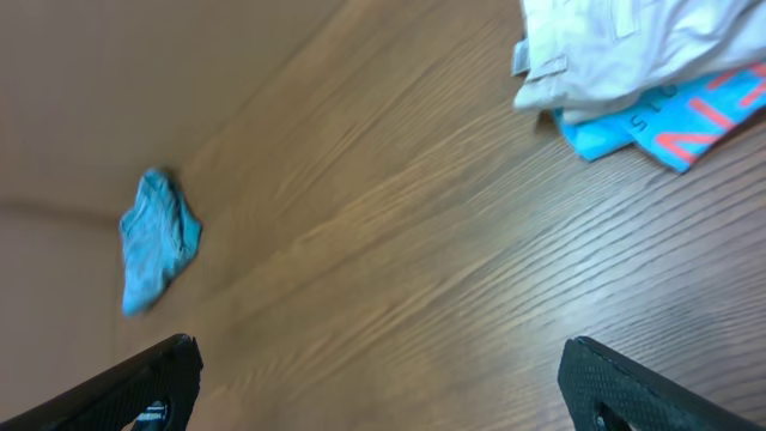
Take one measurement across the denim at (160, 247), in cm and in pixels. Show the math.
Real size: about 27.8 cm
Edges: (158, 170), (162, 292)
Size in the image = sqrt((162 - 158)^2 + (292 - 170)^2) = 122 px
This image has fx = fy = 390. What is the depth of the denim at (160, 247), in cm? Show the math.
Distance = focal length * real size / size in the image = 390 * 27.8 / 122 = 88.9 cm
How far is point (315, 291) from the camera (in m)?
0.580
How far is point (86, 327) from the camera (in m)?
0.946
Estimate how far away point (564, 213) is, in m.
0.392
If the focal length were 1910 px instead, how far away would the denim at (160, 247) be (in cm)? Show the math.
Distance = focal length * real size / size in the image = 1910 * 27.8 / 122 = 435.2 cm
